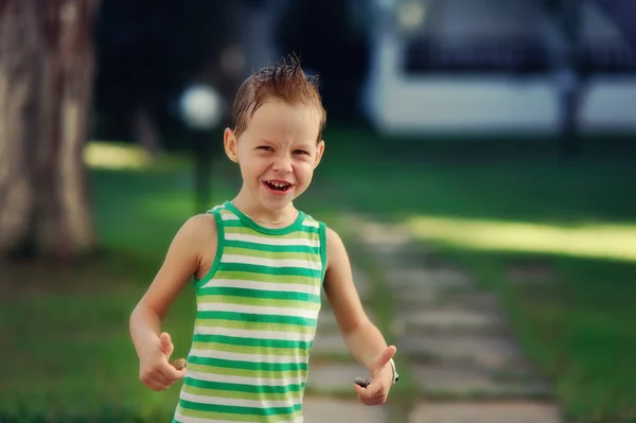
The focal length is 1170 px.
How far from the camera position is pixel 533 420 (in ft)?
16.7

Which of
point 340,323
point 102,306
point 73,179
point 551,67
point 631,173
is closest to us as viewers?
point 340,323

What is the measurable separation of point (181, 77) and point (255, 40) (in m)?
9.99

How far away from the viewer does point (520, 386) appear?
568 centimetres

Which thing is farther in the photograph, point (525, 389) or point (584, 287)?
point (584, 287)

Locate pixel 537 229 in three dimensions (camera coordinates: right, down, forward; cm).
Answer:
(217, 18, 1157)

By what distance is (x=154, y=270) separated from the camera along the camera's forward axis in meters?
8.69

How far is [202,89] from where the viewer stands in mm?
9695

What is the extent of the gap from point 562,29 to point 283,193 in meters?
21.3

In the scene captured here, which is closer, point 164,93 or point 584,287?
point 584,287

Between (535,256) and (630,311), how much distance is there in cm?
231

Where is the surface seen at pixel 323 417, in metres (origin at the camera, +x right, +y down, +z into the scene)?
(0.03, 0.89, 5.09)

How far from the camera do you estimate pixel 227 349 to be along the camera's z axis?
261cm

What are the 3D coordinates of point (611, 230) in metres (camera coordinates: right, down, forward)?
(2.87, 0.19, 11.46)

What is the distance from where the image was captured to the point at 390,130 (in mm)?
27047

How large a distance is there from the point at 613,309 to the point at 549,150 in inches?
576

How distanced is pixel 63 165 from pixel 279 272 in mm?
6462

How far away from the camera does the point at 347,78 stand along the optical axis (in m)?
32.2

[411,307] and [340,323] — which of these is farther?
[411,307]

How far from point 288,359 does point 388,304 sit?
522cm

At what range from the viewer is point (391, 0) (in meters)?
26.9

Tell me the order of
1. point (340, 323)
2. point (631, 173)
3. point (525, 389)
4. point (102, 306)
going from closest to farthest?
point (340, 323) < point (525, 389) < point (102, 306) < point (631, 173)

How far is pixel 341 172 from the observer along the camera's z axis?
18250 millimetres
